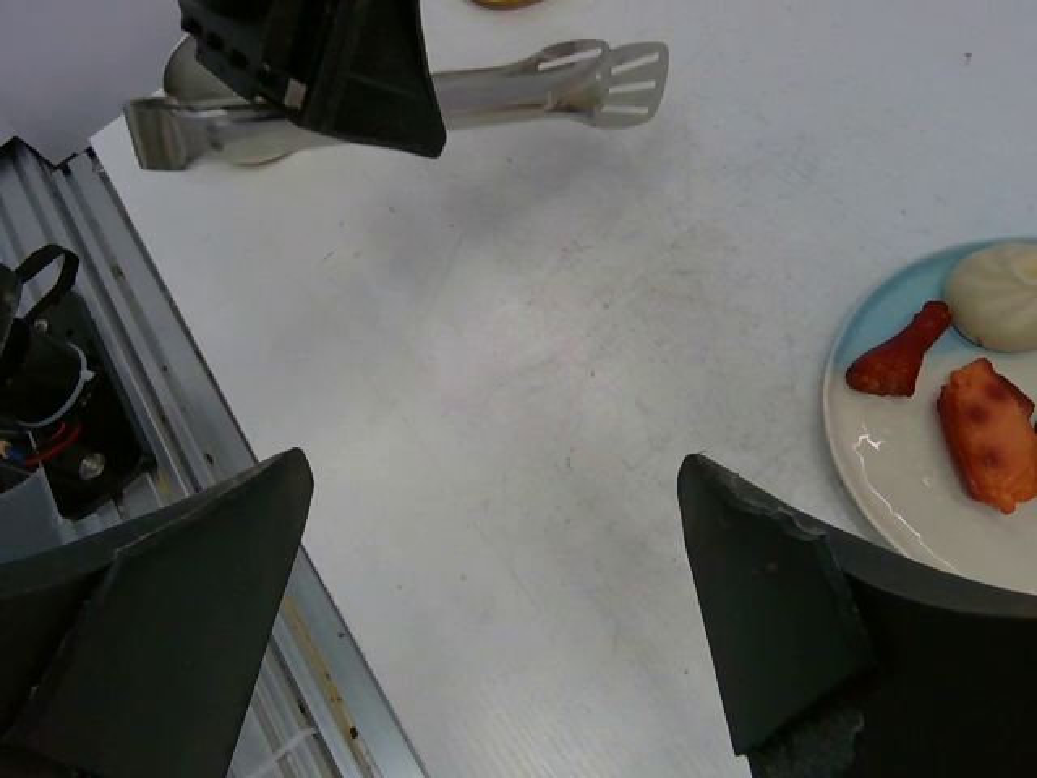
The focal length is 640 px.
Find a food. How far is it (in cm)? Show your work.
Position in the image: (883, 371)
Edge pixels: (865, 392), (949, 325)
Size in the image = √((949 − 865)² + (392 − 325)²) = 107 px
True size ≈ 5.7 cm
Depth = focal length × true size ÷ size in the image = 640 × 5.7 ÷ 107 = 34.1 cm
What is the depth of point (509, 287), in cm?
42.3
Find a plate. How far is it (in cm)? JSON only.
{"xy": [887, 446], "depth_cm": 32.8}
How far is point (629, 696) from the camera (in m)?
0.31
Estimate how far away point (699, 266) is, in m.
0.40
